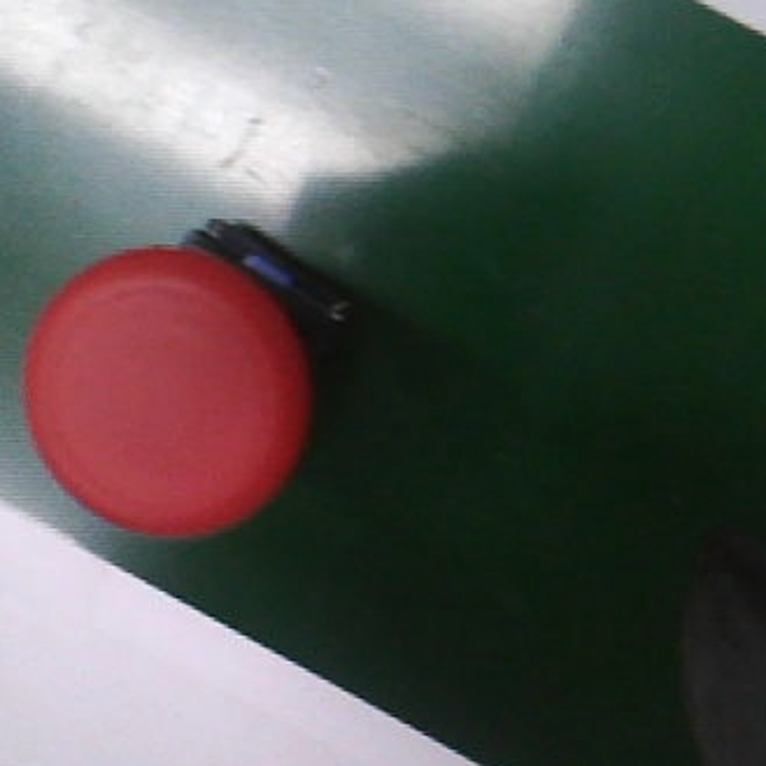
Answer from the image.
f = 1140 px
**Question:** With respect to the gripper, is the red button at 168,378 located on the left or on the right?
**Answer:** Pretty sure it's left.

